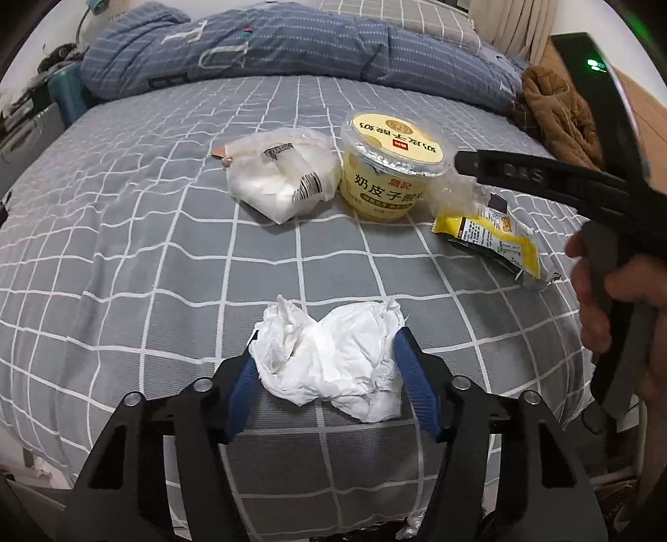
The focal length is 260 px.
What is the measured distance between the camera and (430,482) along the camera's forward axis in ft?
0.32

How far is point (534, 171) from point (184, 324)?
0.20 meters

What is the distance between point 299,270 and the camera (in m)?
0.17

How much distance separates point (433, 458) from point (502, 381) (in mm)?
63

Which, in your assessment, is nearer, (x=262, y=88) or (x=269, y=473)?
(x=269, y=473)

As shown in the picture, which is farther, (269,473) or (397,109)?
(397,109)

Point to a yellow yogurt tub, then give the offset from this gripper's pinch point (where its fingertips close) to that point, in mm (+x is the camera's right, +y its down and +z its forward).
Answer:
(391, 167), offset (38, -102, 18)

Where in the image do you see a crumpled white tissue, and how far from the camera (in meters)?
(333, 359), 0.111 meters

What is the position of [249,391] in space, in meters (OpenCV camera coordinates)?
(-0.031, 0.044, 0.087)

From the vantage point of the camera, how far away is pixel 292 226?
190 mm

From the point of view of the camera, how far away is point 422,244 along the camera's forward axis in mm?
191

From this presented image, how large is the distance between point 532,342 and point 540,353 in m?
0.01

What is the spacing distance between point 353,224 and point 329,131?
7.11 inches

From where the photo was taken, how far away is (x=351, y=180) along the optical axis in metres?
0.18

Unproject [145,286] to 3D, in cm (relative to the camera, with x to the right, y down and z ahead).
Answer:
(-11.7, 0.8, 13.1)

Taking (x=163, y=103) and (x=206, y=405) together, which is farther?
(x=163, y=103)

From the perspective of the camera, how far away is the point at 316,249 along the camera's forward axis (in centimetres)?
17.8

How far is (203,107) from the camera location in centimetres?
36.4

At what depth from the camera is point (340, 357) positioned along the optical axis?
11.1cm

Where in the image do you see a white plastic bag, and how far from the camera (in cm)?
(284,179), 17.9 cm
